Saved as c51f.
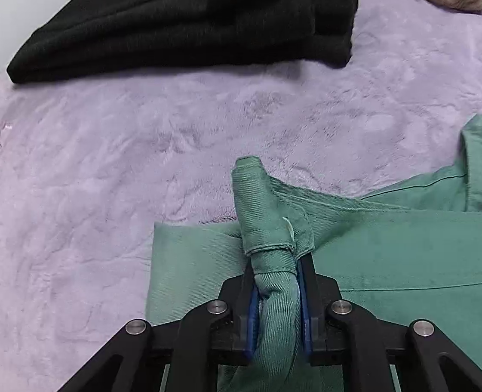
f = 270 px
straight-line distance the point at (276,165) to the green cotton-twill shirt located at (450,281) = 5 inches.
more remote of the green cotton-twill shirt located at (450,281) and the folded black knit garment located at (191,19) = The folded black knit garment.
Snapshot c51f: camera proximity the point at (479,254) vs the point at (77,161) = The point at (479,254).
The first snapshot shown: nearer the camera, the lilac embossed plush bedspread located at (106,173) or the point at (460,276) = The point at (460,276).
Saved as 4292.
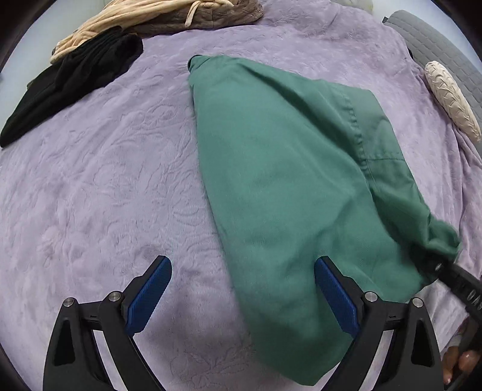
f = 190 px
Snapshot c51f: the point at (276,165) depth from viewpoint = 7 inches.
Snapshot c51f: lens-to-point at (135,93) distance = 8 inches.
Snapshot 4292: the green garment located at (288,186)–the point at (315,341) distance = 5 inches.
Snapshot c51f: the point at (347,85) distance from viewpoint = 8 inches.
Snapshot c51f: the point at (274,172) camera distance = 6 inches.
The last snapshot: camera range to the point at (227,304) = 6 inches.
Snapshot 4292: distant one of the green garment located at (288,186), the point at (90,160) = The point at (90,160).
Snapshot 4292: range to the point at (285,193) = 6 inches.
